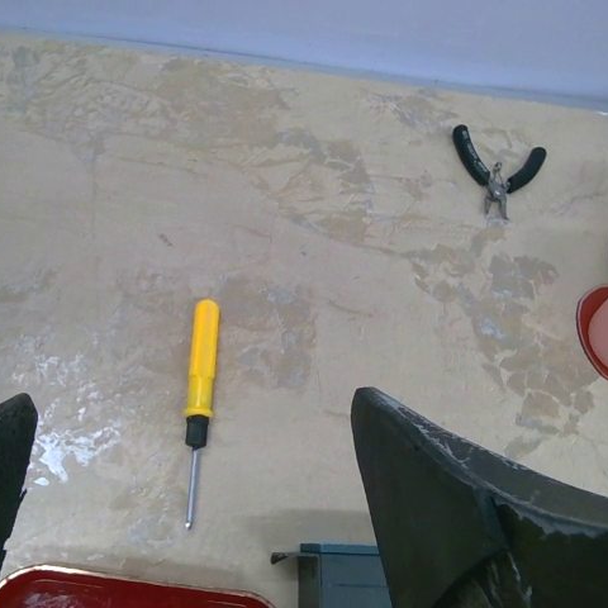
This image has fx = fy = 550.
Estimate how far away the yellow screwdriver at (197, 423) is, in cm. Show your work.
Real span: about 14.6 cm
Endpoints: (189, 528), (207, 299)
Span in pixels = sqrt((207 - 189)^2 + (528 - 299)^2) = 230 px
Distance from the camera = focal length * real span / span in pixels = 550 * 14.6 / 230 = 34.9 cm
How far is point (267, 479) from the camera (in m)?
0.35
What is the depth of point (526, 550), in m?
0.06
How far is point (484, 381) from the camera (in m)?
0.39
